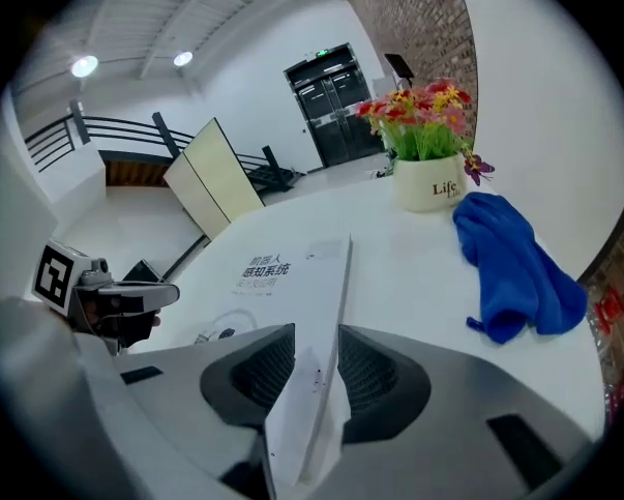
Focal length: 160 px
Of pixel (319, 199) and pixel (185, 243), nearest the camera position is pixel (319, 199).
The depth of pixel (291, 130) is 416 centimetres.
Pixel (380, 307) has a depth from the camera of 15 centimetres.
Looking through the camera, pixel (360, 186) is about 38 centimetres away.
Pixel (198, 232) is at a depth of 397 centimetres.
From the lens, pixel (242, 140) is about 449 centimetres away.
